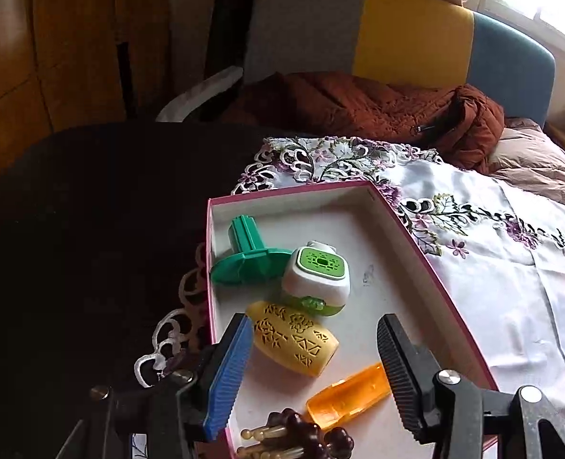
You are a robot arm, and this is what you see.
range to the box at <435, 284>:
230 mm
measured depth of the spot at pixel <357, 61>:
820 mm
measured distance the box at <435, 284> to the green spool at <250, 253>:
164 mm
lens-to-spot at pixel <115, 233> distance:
319 mm
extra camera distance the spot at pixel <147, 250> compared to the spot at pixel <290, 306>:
83 mm
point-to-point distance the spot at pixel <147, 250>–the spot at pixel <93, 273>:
71 mm
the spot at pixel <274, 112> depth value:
747 mm
